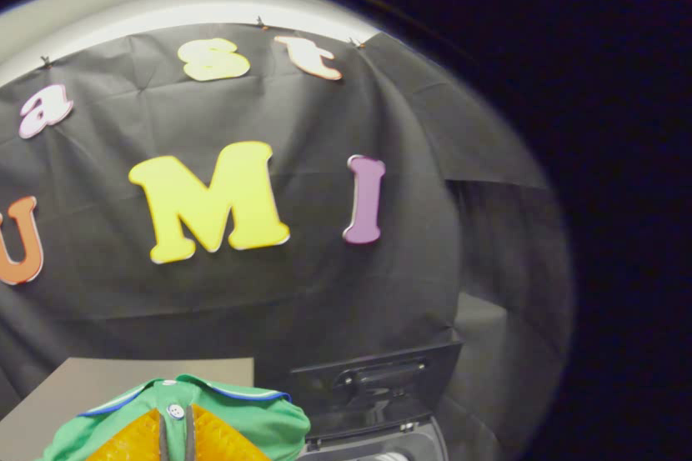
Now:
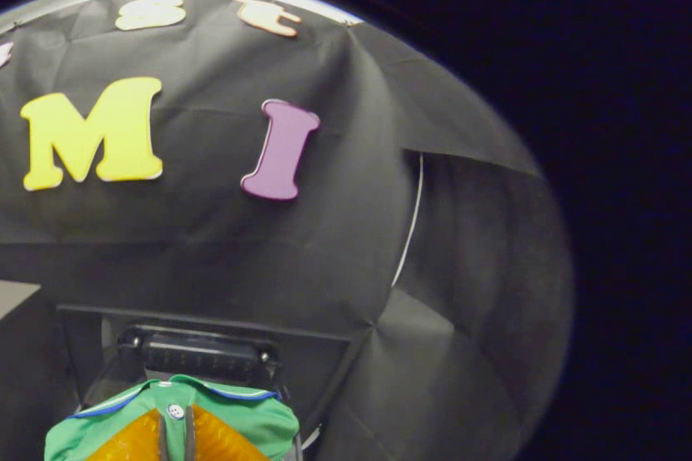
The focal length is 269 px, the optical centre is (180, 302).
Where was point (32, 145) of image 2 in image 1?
[153, 215]
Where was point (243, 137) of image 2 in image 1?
[336, 195]
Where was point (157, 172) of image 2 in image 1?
[285, 238]
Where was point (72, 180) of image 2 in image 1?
[204, 251]
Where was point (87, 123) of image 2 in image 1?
[211, 192]
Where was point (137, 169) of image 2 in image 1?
[267, 236]
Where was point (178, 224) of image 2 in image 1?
[302, 278]
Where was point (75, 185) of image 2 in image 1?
[207, 255]
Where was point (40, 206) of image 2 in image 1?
[167, 277]
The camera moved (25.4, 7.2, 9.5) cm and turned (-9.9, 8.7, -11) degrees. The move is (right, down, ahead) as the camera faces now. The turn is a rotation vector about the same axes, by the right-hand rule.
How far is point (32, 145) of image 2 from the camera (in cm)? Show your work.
Same point in image 1: (153, 215)
Lens distortion: too large to triangulate
Depth by eye ≈ 47.7 cm
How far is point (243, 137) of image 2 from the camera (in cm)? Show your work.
Same point in image 1: (336, 195)
Lens distortion: too large to triangulate
Depth by eye ≈ 47.6 cm
